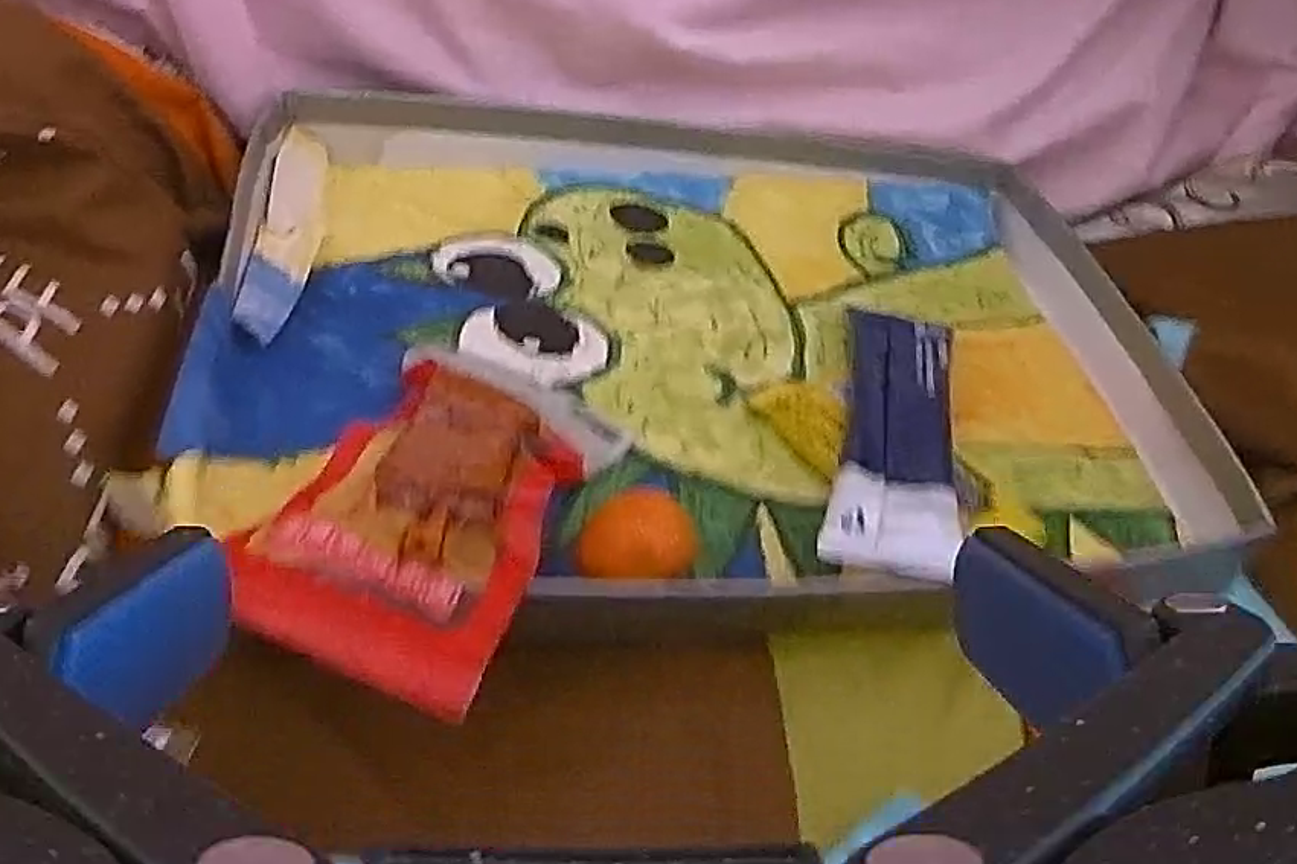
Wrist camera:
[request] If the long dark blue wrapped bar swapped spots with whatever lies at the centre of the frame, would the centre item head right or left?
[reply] right
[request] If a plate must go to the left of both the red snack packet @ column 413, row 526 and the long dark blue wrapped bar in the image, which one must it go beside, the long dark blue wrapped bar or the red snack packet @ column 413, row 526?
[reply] the red snack packet
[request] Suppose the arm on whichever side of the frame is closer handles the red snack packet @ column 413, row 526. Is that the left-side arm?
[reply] yes
